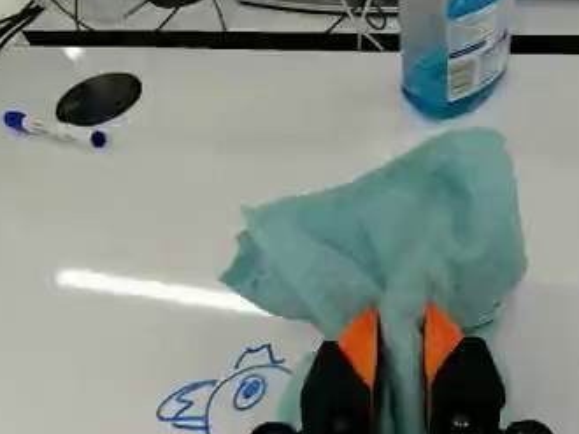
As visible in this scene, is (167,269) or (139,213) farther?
(139,213)

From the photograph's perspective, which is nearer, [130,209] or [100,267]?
[100,267]

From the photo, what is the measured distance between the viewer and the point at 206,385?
28.6cm

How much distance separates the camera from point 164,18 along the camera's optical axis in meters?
0.600

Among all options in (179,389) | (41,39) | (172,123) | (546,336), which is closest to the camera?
(546,336)

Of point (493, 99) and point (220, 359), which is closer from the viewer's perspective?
point (220, 359)

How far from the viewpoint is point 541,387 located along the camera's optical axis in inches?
8.63

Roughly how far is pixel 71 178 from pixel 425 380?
415mm

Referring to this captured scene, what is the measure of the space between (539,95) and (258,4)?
1.218ft

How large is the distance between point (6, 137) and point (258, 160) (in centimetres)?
28.3

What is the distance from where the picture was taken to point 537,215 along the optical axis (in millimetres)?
294

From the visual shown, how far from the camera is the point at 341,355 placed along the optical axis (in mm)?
137

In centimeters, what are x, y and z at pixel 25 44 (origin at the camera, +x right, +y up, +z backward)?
(-33.2, 21.9, -65.9)

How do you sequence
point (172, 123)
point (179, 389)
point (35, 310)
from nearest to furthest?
1. point (179, 389)
2. point (35, 310)
3. point (172, 123)

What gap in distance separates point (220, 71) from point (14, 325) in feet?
1.032

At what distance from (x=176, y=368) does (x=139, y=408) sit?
31 mm

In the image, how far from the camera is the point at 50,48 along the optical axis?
2.055ft

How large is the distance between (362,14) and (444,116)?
0.578 ft

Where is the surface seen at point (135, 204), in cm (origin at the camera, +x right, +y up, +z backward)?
(-12.9, 0.8, -41.1)

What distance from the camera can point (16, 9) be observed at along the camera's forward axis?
2.444 feet

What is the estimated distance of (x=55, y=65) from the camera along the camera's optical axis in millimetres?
596

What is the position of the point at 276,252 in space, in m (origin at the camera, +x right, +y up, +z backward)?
(-0.005, -0.016, -0.188)

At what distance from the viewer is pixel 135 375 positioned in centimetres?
30.6
